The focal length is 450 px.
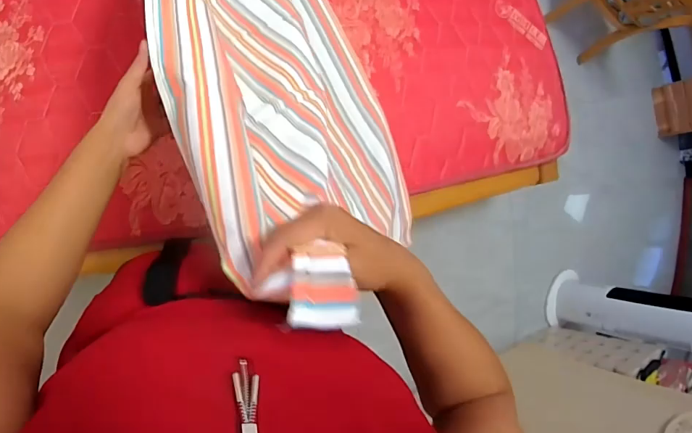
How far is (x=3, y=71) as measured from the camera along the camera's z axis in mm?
716

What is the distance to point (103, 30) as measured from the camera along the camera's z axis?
80.6 cm

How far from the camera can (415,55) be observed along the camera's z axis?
3.707ft

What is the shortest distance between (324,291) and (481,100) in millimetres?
1054

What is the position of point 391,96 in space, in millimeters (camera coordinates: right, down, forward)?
(122, -295, 1097)

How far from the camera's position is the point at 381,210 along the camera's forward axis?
1004 mm

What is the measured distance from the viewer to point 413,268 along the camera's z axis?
370 millimetres

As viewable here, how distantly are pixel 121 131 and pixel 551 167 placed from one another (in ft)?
4.365

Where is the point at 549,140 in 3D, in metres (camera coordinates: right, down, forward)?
(0.665, -0.201, 1.306)

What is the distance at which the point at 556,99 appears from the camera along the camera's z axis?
1.324m

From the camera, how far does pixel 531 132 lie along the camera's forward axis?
1.284 meters

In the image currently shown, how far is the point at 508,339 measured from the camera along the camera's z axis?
6.673 ft

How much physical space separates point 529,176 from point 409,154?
47.2cm

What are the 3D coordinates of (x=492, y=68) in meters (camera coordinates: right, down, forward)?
(0.457, -0.405, 1.228)

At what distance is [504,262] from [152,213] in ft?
5.293

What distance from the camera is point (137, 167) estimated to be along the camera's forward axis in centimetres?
85.3

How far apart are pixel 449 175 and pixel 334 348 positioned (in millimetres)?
915
